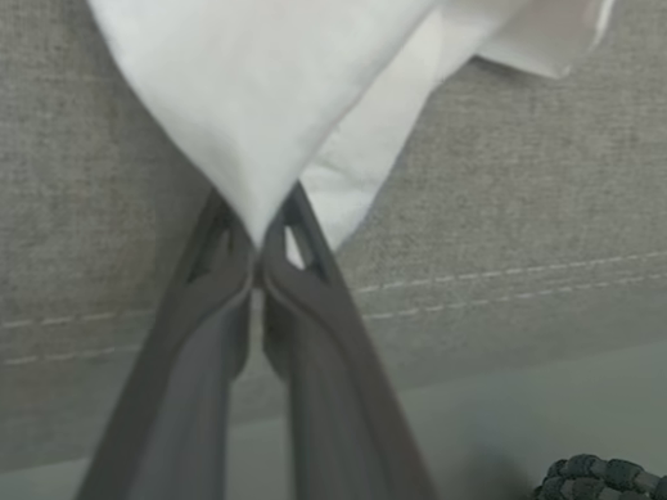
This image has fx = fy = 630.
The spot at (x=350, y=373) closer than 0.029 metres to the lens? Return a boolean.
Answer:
False
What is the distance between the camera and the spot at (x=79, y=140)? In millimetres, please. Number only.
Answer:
93
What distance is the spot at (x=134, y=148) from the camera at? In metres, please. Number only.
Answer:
0.098
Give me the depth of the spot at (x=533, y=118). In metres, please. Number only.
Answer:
0.140
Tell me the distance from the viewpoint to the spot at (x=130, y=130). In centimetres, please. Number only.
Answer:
9.7
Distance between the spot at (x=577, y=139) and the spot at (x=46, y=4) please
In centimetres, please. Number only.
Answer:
11.6
